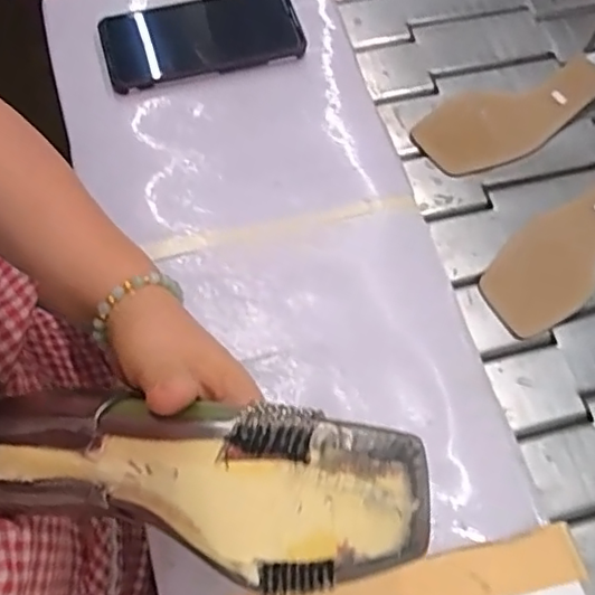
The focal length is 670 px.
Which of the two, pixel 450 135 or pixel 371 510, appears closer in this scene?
pixel 371 510

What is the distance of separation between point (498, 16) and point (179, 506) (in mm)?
587

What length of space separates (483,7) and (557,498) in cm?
46.8

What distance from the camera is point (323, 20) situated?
592 mm

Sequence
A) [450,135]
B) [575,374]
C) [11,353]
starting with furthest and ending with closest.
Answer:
[450,135] → [575,374] → [11,353]

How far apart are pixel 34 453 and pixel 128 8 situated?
1.326 ft

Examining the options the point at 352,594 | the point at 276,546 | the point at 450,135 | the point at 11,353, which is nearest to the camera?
the point at 276,546

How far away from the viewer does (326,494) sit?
283 millimetres

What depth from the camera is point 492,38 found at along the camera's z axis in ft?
2.15

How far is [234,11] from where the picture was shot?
573mm

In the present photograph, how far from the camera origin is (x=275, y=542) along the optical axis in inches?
11.02

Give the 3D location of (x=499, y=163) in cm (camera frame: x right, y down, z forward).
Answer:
(17.6, -11.7, 59.6)

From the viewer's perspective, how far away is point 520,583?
1.319 ft

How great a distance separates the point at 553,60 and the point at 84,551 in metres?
0.58

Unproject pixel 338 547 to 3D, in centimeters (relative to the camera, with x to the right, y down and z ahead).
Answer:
(1.8, 10.8, 28.9)

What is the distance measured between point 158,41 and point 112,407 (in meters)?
0.36

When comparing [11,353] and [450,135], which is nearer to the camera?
[11,353]

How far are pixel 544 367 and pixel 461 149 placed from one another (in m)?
0.20

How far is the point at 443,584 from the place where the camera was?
1.313 ft

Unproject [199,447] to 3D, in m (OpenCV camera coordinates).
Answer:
(-0.040, 0.061, 0.272)

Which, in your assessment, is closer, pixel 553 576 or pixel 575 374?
pixel 553 576

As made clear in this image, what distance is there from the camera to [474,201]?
583 mm

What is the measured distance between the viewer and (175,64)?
0.55 meters
